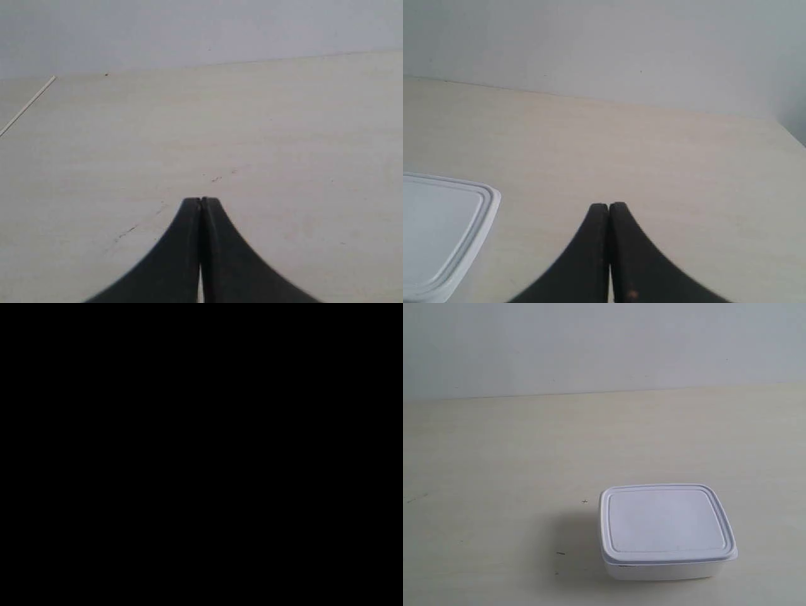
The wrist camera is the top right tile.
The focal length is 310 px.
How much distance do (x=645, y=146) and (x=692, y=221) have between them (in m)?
0.18

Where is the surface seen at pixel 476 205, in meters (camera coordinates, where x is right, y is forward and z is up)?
(-0.122, 0.300, -0.064)

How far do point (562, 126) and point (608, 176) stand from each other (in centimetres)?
16.5

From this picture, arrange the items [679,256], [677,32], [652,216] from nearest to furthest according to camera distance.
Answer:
[679,256] < [652,216] < [677,32]

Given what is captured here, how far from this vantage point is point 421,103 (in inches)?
23.16

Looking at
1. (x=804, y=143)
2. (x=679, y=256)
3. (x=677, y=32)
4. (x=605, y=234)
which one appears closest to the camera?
(x=605, y=234)

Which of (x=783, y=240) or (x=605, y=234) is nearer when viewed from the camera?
(x=605, y=234)

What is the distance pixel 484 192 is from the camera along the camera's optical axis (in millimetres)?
312

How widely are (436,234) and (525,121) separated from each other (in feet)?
1.04

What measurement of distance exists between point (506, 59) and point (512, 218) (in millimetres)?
412

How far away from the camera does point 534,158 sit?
0.47 m

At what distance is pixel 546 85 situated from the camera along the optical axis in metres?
0.69

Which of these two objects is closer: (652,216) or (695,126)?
(652,216)

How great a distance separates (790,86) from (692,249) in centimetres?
49.2

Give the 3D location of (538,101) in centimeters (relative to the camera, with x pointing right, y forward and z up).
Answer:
(-13.8, 65.2, 7.8)

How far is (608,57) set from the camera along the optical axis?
651 millimetres

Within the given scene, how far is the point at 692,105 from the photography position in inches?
27.64

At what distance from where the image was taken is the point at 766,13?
0.59m

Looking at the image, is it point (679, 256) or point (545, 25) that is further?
point (545, 25)

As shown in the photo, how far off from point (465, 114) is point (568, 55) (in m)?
0.24

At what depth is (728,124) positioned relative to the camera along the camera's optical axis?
0.68m

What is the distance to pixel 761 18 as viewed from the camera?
59.6 cm

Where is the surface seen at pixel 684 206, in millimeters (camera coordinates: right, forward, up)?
(110, 423, -91)
